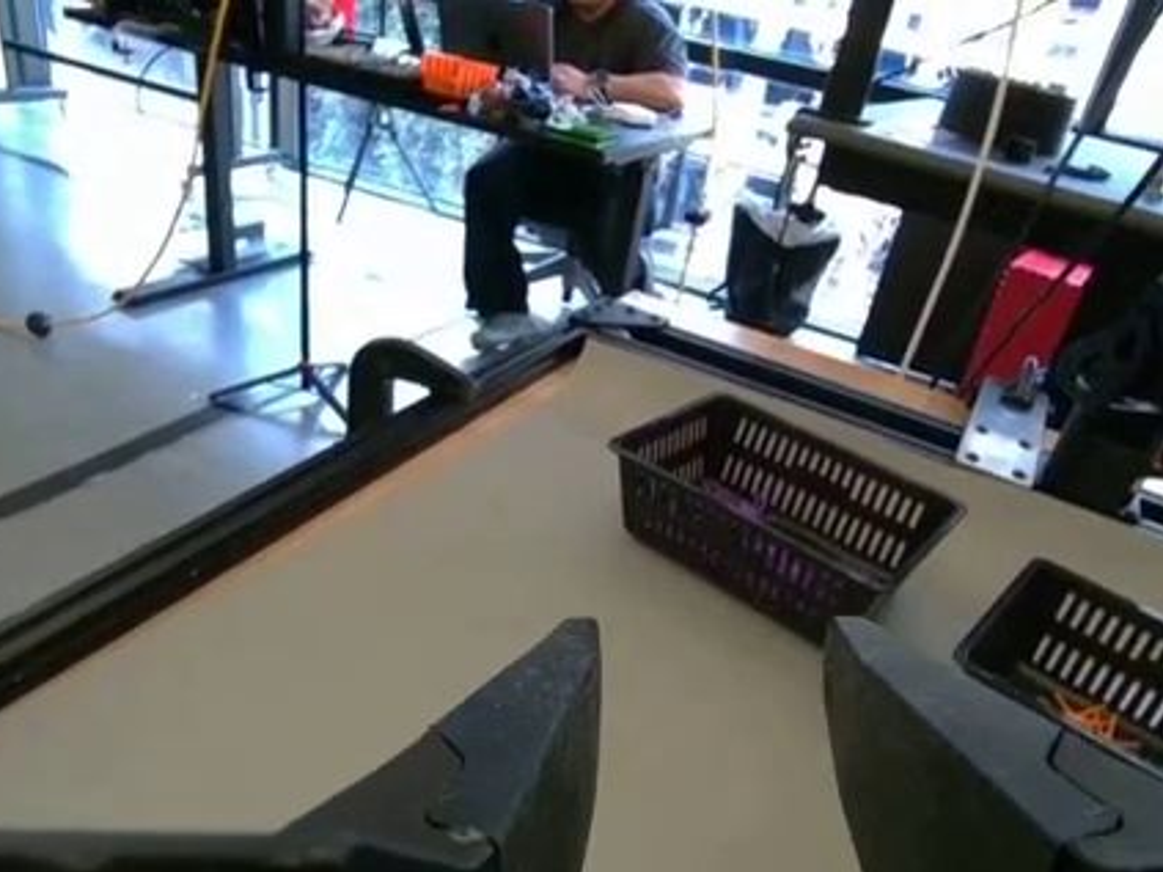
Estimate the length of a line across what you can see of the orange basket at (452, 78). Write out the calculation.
Actual size ≈ 16.7 cm
Opposite edges: (422, 75), (499, 75)
Apparent size = 499 − 422 = 77 px
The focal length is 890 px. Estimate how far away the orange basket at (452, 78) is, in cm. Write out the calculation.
Depth = focal length × actual size ÷ apparent size = 890 × 16.7 ÷ 77 = 193.0 cm
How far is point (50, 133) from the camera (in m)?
3.816
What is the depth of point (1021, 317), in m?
0.813
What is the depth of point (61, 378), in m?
2.237
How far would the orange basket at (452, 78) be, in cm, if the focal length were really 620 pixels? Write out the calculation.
Depth = focal length × actual size ÷ apparent size = 620 × 16.7 ÷ 77 = 134.5 cm
